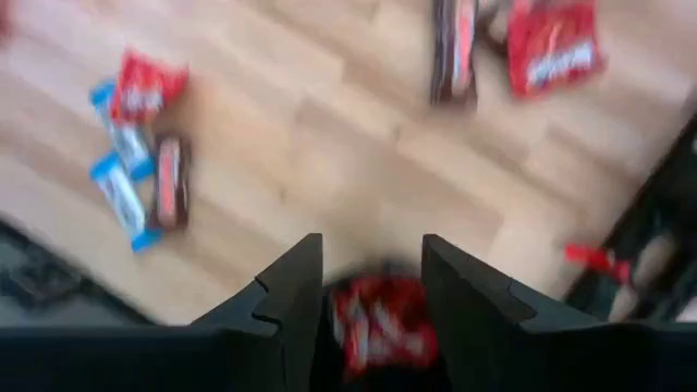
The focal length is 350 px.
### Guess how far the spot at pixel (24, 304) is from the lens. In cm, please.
31.6

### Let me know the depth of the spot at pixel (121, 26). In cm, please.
34.6

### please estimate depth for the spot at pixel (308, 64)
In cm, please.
32.9

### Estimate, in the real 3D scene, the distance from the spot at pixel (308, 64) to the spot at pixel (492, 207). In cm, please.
21.3

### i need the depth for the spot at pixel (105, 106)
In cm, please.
33.9

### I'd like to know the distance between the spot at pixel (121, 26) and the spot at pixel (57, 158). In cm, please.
15.1

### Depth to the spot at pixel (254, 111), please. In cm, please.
33.8

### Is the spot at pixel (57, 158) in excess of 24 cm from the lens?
Yes

